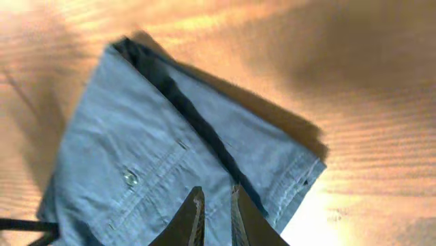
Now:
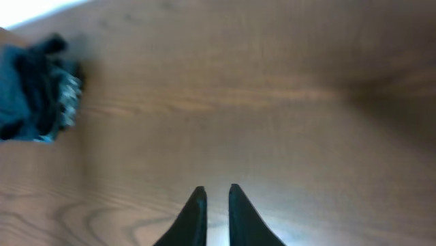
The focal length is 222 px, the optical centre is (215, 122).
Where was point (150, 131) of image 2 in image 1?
[42, 109]
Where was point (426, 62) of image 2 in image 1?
out of view
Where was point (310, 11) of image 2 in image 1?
out of view
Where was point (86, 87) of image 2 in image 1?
out of view
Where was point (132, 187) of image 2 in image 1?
[38, 185]
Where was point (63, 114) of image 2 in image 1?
out of view
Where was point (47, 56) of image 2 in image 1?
out of view
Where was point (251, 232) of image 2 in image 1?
on the gripper
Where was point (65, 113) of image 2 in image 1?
out of view
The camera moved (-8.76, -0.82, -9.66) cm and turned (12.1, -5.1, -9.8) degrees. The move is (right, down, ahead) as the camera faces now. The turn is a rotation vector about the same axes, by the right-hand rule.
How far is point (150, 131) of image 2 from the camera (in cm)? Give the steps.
Same point in image 1: (42, 109)
Lens distortion: small
With the camera's turn undone = (42, 109) rotated by (-12.1, 5.1, 9.8) degrees = (73, 129)
Disparity in x = 73 - 150 = -77 px
Pixels from centre = 73 - 215 = -142 px
Depth = (focal length * move right - pixels from centre * move ahead) / disparity = (222 * (-8.76) - (-142) * (-9.66)) / (-77) = (-1944.72 - 1371.72) / (-77) = -3316.44 / (-77) = 43.1 cm
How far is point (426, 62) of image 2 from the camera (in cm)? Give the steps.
Same point in image 1: out of view, so can't triangulate
Depth by eye: about 27.4 cm
